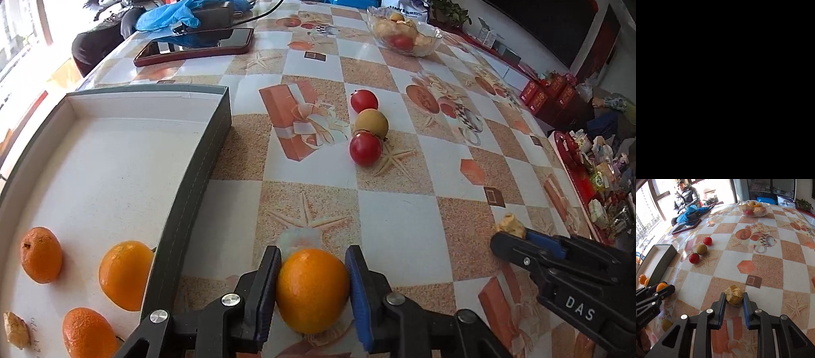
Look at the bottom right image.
Range to point [719, 324], in metres? Answer in JSON.
=> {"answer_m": 0.059}
If I'm looking through this camera, how far away is point [728, 294], in metres? Answer in JSON.
=> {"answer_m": 0.105}
how far the tan husked fruit at [733, 294] from point [724, 225]
I need it in metres. Answer in JSON.
=> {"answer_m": 0.234}
Give the depth of the tan husked fruit at [733, 294] relative to the camera. I need it in metres. Answer in JSON.
=> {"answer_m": 0.100}
Which is the more distant of point [775, 228] and point [780, 209]? Answer in JSON.
=> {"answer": "point [780, 209]"}
Distance of point [780, 209] relative to point [694, 265], in metres? Answer in JSON.
=> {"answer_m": 0.468}
